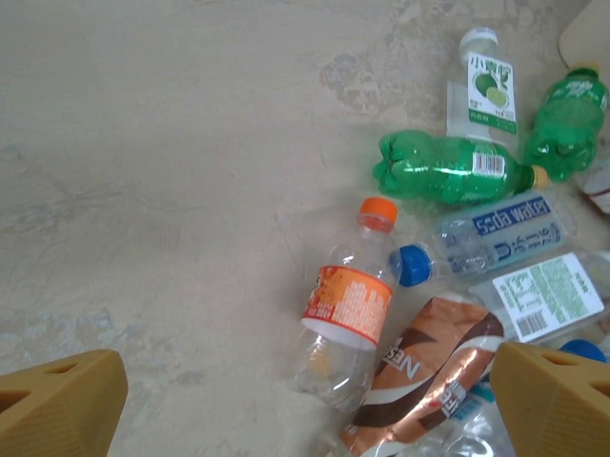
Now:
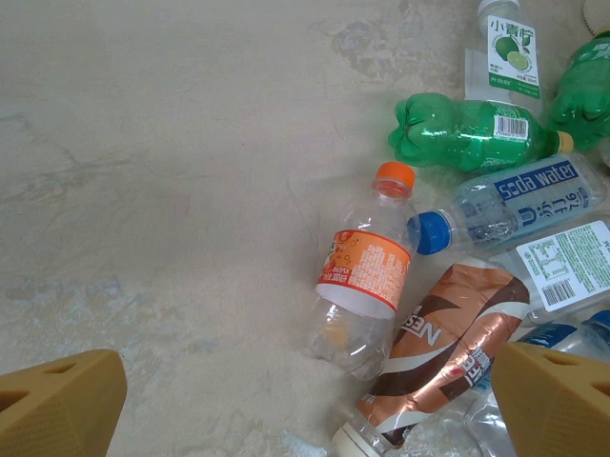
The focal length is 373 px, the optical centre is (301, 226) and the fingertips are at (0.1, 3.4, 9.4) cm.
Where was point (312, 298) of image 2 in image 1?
[298, 329]
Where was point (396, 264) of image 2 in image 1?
[377, 299]
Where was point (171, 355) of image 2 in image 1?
[159, 387]
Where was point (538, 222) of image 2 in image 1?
[513, 256]
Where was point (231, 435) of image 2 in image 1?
out of view
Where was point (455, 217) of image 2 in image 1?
[435, 249]
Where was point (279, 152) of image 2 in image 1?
[267, 184]
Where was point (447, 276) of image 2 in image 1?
[427, 309]
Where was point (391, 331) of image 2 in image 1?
[373, 363]
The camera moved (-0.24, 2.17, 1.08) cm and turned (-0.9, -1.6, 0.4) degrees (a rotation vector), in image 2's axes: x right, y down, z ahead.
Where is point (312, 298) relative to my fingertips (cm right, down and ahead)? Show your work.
In image 1: (298, 329)
Lens distortion: small
With the camera's turn undone = (298, 329) rotated by (0.9, 1.6, -0.4) degrees = (309, 323)
Disparity in y = 323 − 298 = 25 px
Pixels from centre = 323 − 226 = 97 px
Depth = (focal length × move down − pixels from centre × move ahead) / disparity = (373 × 2.17 − 97 × 1.08) / 25 = (809.41 − 104.76) / 25 = 704.65 / 25 = 28.2 cm
Right of the camera = (x − centre x) × depth / focal length = (312 − 301) × 28.2 / 373 = 0.8 cm
Down from the camera = (y − centre y) × depth / focal length = (298 − 226) × 28.2 / 373 = 5.4 cm
Offset = (right, down, depth) − fingertips = (0.8, 5.4, 28.2) − (0.1, 3.4, 9.4) = (0.7, 2.0, 18.8) cm
Between the fingers? no
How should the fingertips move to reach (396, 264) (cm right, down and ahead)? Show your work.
In image 1: (377, 299)
Lens distortion: small
With the camera's turn undone = (377, 299) rotated by (0.9, 1.6, -0.4) degrees = (388, 293)
Disparity in y = 293 − 264 = 29 px
Pixels from centre = 293 − 226 = 67 px
Depth = (focal length × move down − pixels from centre × move ahead) / disparity = (373 × 2.17 − 67 × 1.08) / 29 = (809.41 − 72.36) / 29 = 737.05 / 29 = 25.4 cm
Right of the camera = (x − centre x) × depth / focal length = (396 − 301) × 25.4 / 373 = 6.5 cm
Down from the camera = (y − centre y) × depth / focal length = (264 − 226) × 25.4 / 373 = 2.6 cm
Offset = (right, down, depth) − fingertips = (6.5, 2.6, 25.4) − (0.1, 3.4, 9.4) = (6.4, -0.8, 16.0) cm
Between the fingers? no
